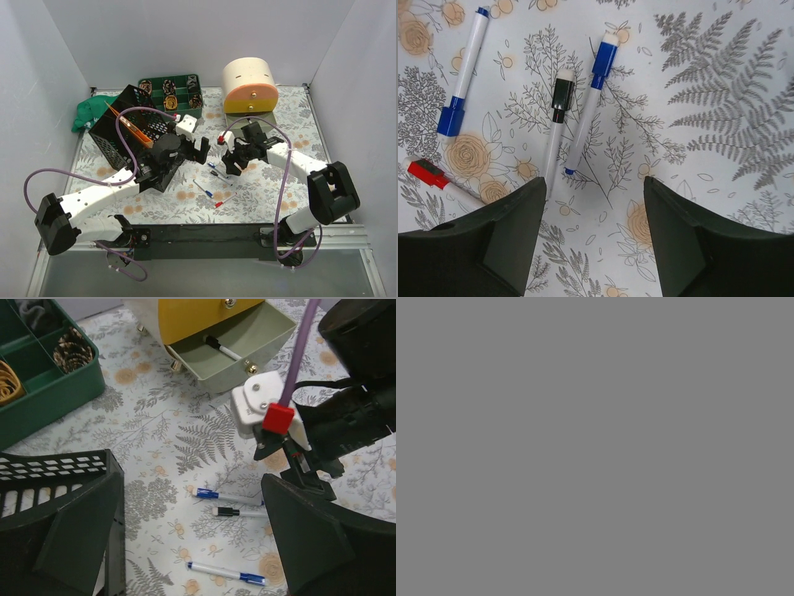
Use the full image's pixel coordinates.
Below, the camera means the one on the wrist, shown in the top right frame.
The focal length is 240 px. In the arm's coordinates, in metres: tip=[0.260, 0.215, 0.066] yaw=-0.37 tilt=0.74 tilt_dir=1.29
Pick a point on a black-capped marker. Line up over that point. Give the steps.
Black-capped marker: at (560, 118)
Where the gripper would land: (600, 165)
Offset right in the image ≈ -0.030 m
Offset up in the image ≈ 0.039 m
Image right, in the arm's axes = (cos(yaw), sin(yaw)) = (cos(-0.37), sin(-0.37)) = (0.932, -0.362)
Image up, in the arm's axes = (-sin(yaw), cos(yaw)) = (0.362, 0.932)
Move = offset right × image right + offset up × image up = -0.030 × (0.932, -0.362) + 0.039 × (0.362, 0.932) = (-0.014, 0.047) m
New position = tip + move = (0.260, 0.215) + (-0.014, 0.047) = (0.246, 0.262) m
Distance to move = √((-0.014)² + 0.047²) = 0.049 m
Already lined up (within 0.02 m)? 0.049 ≥ 0.02, so no
